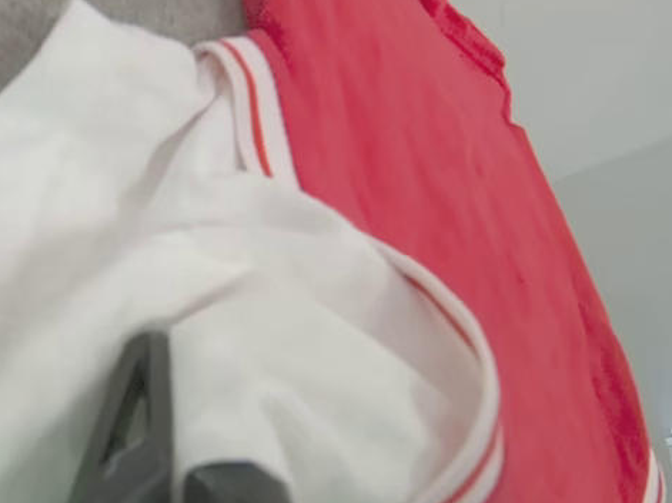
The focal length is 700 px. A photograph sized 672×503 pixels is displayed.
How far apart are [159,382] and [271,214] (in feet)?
0.186

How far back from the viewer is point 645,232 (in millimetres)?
1037

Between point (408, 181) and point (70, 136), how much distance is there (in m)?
0.126

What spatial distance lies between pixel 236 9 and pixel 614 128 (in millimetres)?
705

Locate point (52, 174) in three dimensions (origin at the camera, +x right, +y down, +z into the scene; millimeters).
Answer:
(-49, -13, 115)

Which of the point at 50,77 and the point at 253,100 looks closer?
the point at 50,77

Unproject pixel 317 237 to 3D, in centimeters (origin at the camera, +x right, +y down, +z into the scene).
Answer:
(-0.4, -0.3, 14.0)

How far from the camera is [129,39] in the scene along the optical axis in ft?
0.451

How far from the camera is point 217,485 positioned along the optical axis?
71 mm

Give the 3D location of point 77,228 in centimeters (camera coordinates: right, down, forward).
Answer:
(-4.4, -0.4, 11.5)

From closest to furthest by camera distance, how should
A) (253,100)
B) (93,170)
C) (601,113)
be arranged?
(93,170), (253,100), (601,113)

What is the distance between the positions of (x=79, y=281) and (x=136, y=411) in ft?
0.098

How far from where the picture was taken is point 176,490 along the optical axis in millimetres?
73

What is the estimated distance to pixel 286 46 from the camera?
0.186 metres

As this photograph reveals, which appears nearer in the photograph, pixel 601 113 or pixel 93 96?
pixel 93 96

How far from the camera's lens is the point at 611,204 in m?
0.988

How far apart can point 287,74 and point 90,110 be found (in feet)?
0.216

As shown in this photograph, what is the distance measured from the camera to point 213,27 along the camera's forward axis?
0.182 meters

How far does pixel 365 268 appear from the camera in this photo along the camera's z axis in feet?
0.468

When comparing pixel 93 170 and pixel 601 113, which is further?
pixel 601 113

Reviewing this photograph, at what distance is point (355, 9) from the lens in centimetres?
23.7

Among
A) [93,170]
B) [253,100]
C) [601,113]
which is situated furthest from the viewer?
[601,113]

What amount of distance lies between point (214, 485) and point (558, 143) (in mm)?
817
